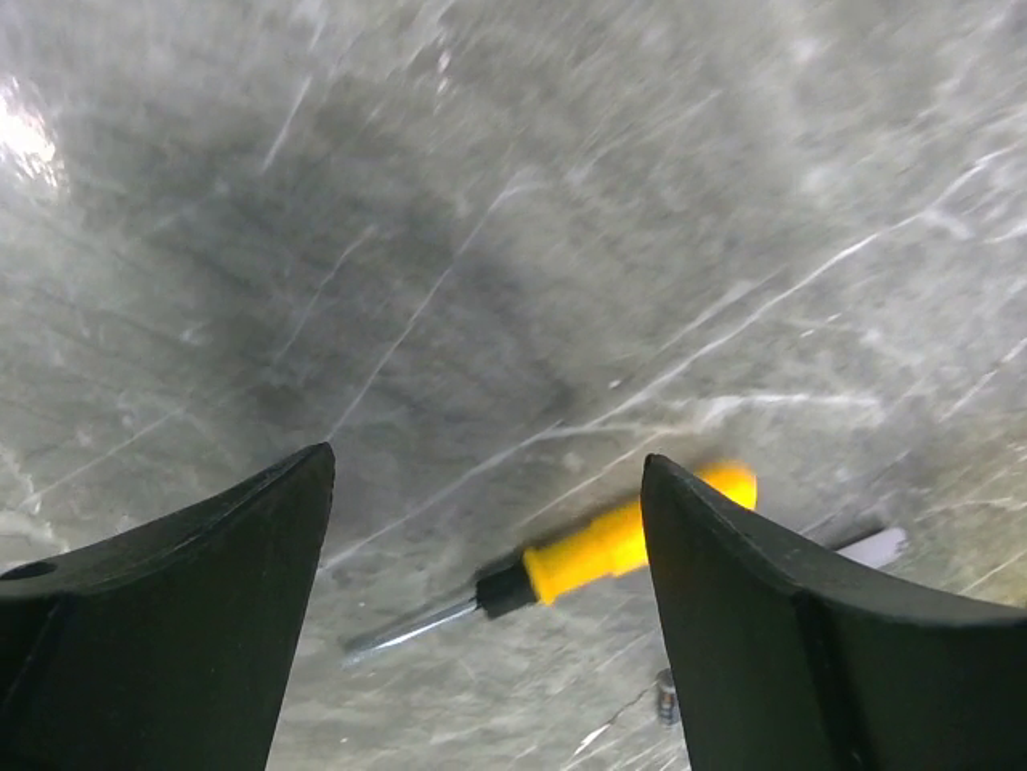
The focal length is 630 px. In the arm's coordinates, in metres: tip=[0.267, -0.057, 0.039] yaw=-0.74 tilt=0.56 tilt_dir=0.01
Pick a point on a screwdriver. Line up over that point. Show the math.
Screwdriver: pixel (604, 550)
Spot straight below the gripper: (446, 405)
Gap right in the image: about 0.050 m
Gap up in the image: about -0.063 m
Image right, in the arm's axes = (cos(yaw), sin(yaw)) = (cos(-0.74), sin(-0.74)) = (0.738, -0.674)
Image up, in the arm's axes = (-sin(yaw), cos(yaw)) = (0.674, 0.738)
Move = gap right * image right + gap up * image up = 0.050 * (0.738, -0.674) + (-0.063) * (0.674, 0.738) = (-0.006, -0.080) m
Goal = tip + move = (0.267, -0.057) + (-0.006, -0.080) = (0.261, -0.137) m
Distance to move = sqrt((-0.006)^2 + (-0.080)^2) = 0.080 m
Already lined up (within 0.02 m)? 0.080 >= 0.02, so no
